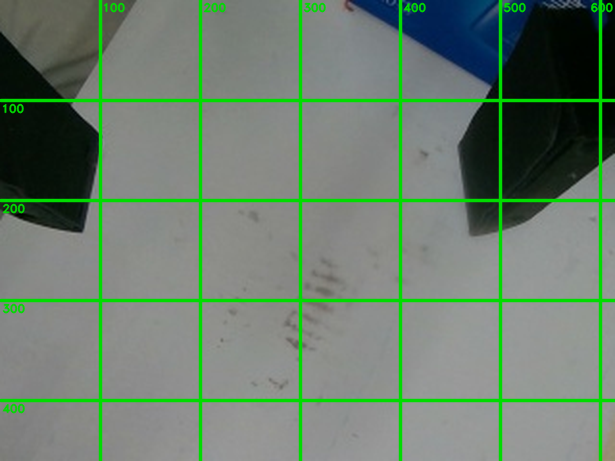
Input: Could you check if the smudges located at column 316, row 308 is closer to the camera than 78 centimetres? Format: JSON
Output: {"result": true}
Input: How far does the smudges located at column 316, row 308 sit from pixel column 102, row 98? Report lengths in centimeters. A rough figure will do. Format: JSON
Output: {"result_cm": 23}
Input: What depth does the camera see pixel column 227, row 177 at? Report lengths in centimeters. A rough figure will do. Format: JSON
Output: {"result_cm": 33}
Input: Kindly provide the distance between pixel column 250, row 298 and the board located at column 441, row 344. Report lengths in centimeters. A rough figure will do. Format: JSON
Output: {"result_cm": 15}
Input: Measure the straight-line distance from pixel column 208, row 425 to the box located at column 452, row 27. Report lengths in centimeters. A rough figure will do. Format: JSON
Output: {"result_cm": 35}
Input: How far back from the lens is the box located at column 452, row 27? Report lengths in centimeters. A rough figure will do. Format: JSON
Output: {"result_cm": 31}
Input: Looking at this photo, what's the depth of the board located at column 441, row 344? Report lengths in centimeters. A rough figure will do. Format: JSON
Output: {"result_cm": 33}
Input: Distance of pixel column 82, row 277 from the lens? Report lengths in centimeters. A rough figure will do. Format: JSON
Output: {"result_cm": 32}
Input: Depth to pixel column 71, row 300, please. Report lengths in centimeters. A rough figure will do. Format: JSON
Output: {"result_cm": 32}
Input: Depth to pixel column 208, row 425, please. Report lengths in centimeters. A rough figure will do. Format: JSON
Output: {"result_cm": 32}
